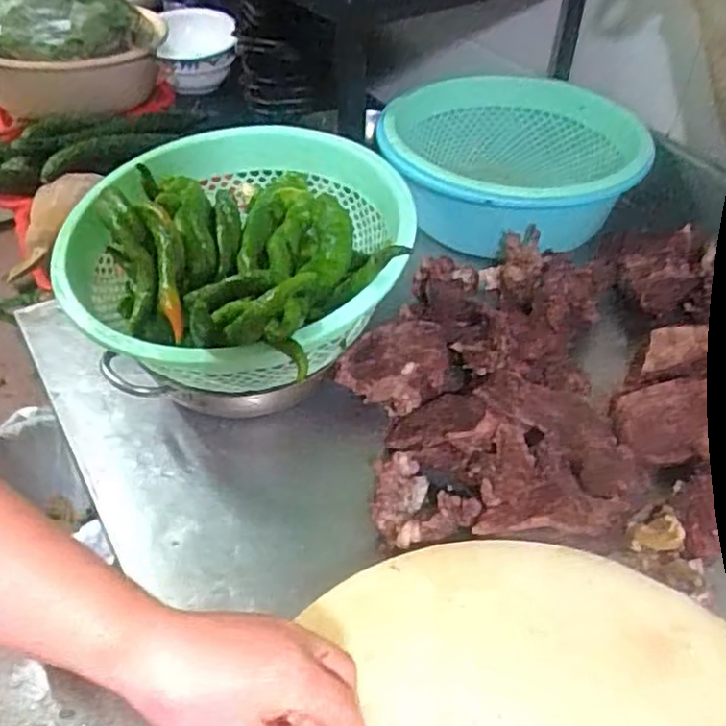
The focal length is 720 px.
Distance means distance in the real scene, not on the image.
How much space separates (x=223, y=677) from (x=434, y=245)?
2.136 ft

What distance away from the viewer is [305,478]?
658mm

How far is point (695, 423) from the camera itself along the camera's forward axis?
2.132 ft

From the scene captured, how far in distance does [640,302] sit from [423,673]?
19.25 inches

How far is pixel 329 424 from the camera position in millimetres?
727

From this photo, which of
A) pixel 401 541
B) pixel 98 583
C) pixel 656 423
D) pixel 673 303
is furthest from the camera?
pixel 673 303

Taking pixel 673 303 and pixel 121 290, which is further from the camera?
pixel 673 303

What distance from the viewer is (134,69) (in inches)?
43.68

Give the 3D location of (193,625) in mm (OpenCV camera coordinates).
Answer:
(-93, 144, 394)

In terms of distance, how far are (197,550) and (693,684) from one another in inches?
15.22

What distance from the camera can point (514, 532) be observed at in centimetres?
56.9

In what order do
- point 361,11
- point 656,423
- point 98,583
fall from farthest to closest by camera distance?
point 361,11 > point 656,423 > point 98,583

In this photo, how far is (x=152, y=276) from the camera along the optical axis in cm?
61.7

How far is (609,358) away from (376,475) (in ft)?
1.00

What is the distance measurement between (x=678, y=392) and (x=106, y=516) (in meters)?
0.53

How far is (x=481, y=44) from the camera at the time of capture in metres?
1.28

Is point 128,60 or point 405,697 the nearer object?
point 405,697

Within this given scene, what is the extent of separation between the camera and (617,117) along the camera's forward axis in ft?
3.38

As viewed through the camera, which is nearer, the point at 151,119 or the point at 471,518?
the point at 471,518

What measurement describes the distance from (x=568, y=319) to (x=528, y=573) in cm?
29.2

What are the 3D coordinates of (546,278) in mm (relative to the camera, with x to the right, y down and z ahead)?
(199, -92, 776)

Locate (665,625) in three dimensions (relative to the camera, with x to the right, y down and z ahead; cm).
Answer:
(21.7, 18.8, 51.3)

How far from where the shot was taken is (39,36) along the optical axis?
1.07 metres
